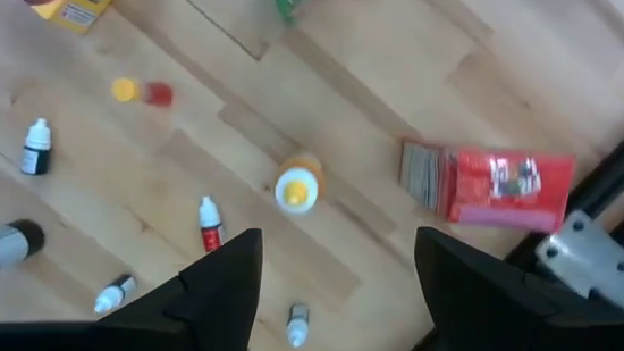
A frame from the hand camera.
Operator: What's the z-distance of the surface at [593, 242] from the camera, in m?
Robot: 0.304
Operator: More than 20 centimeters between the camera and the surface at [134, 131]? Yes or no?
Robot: yes
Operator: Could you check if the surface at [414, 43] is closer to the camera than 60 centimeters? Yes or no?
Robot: yes
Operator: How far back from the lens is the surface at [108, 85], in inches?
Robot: 12.5
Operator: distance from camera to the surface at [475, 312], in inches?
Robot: 3.0
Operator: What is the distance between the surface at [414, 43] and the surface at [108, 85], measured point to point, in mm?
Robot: 262
